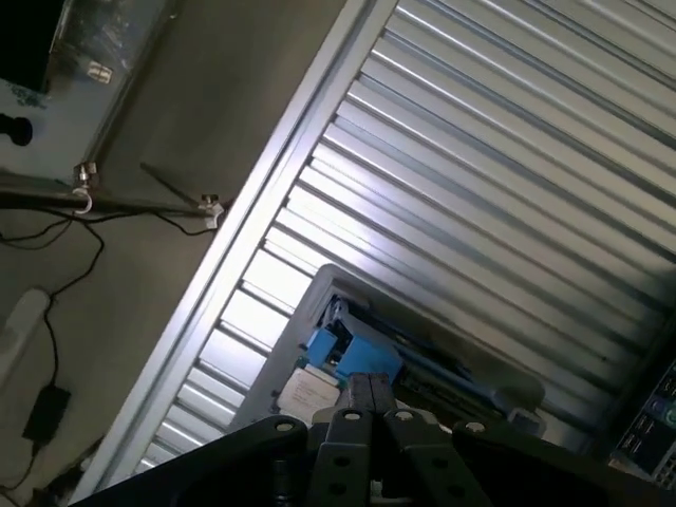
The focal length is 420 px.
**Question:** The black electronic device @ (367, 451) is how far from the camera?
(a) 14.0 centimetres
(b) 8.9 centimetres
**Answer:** (b)

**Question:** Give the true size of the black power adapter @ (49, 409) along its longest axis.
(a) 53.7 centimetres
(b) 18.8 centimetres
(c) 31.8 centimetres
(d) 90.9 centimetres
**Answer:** (b)

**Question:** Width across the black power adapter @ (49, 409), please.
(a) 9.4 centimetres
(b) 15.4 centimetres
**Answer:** (a)

